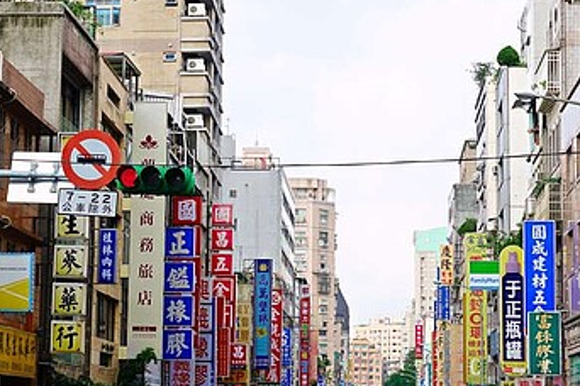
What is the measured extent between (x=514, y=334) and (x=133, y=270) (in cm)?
1712

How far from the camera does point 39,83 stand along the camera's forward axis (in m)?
45.2

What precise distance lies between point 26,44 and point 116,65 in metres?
15.1

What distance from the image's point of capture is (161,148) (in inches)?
2238

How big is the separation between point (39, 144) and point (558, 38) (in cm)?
2623

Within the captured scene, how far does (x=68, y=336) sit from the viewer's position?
136 ft

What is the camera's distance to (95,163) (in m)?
20.4

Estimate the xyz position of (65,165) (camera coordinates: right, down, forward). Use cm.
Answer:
(-345, -43, 2046)

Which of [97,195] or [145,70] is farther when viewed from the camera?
[145,70]

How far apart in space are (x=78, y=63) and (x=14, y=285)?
16973 mm

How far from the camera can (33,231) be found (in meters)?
41.4

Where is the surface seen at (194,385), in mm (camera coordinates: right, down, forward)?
(-4342, 8722, 60334)

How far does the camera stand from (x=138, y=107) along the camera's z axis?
58.0 meters

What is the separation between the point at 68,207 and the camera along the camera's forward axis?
2033 centimetres

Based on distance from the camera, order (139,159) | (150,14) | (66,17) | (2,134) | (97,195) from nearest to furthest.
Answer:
(97,195)
(2,134)
(66,17)
(139,159)
(150,14)

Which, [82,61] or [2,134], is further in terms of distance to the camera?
[82,61]

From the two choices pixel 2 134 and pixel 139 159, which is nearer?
pixel 2 134

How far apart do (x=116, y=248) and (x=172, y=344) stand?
9999mm

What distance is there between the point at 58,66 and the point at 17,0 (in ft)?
9.03

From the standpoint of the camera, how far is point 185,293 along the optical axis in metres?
55.7

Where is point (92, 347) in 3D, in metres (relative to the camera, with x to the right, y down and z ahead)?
(-7.32, 5.75, 49.27)

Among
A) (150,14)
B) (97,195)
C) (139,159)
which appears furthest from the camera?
(150,14)

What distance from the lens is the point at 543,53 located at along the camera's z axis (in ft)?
231
